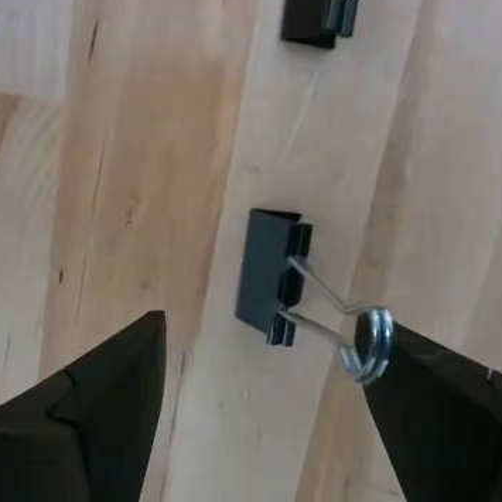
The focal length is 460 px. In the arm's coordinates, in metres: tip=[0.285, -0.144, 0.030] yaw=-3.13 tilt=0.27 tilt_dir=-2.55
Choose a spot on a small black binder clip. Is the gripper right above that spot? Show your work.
Small black binder clip: at (328, 26)
Going straight down, the gripper lands at: (247, 312)
Gap right in the picture ~ 0.016 m
Gap up in the picture ~ 0.070 m
Picture right, in the arm's axes = (cos(yaw), sin(yaw)) = (cos(-3.13), sin(-3.13)) = (-1.000, -0.012)
Picture up, in the arm's axes = (-sin(yaw), cos(yaw)) = (0.012, -1.000)
Move = gap right * picture right + gap up * picture up = 0.016 * (-1.000, -0.012) + 0.070 * (0.012, -1.000) = (-0.015, -0.070) m
Target = tip + move = (0.285, -0.144) + (-0.015, -0.070) = (0.270, -0.214) m
Distance to move = sqrt((-0.015)**2 + (-0.070)**2) = 0.072 m
Lined up (within 0.02 m)? 0.072 >= 0.02, so no
